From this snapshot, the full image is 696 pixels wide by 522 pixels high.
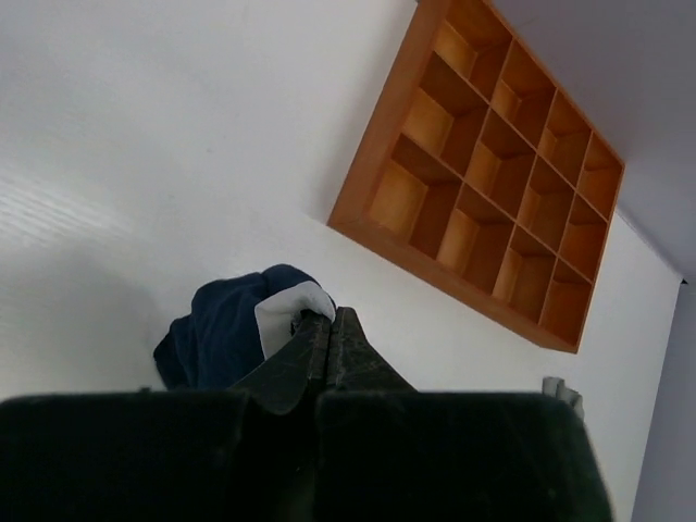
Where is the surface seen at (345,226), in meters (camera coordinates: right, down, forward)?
(-0.005, -0.034, 0.357)

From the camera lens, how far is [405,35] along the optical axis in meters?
0.40

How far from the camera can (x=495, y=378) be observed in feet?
1.60

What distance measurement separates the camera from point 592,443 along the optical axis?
60.8cm

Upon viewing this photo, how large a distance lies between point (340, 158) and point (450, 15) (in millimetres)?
192

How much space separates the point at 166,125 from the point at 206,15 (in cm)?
8.7

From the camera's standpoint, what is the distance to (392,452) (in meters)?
0.03

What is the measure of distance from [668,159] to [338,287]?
45.6 cm

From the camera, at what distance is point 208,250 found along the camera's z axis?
0.31 m

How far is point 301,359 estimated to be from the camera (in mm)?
94

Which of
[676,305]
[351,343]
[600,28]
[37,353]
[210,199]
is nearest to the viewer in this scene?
[351,343]

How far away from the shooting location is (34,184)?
0.25 metres

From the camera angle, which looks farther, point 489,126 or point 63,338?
point 489,126

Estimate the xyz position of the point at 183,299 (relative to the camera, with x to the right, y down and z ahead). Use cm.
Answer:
(-12.0, 2.3, 30.3)

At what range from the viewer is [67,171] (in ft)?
0.86

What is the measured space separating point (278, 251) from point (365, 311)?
0.10 meters

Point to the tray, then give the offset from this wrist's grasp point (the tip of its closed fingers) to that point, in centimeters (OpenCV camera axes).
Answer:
(489, 163), offset (15.9, -13.0, 31.7)

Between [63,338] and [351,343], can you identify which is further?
[63,338]
